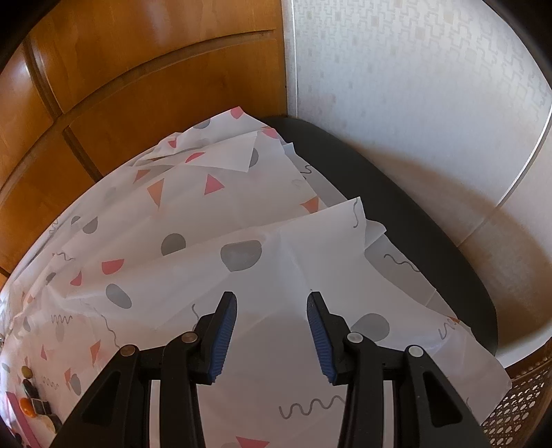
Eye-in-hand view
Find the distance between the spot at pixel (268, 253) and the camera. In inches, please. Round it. ~6 inches
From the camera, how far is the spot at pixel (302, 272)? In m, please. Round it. ~0.15 metres
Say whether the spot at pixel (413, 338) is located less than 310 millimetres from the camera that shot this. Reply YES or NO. YES
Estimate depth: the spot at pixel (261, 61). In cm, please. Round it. ~27 centimetres
